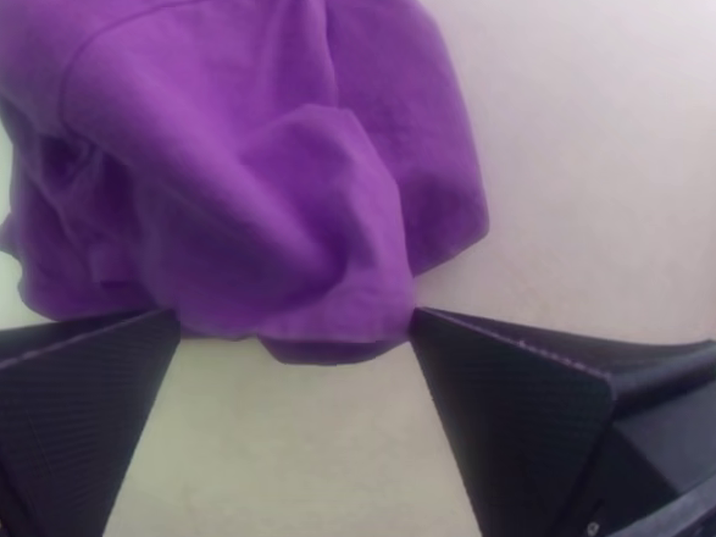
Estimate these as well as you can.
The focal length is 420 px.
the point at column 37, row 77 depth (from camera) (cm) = 8.5
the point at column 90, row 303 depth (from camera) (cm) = 14.5
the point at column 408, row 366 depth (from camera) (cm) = 18.6
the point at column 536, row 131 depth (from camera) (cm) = 17.7
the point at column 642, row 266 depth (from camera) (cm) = 18.2
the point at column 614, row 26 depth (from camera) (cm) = 17.1
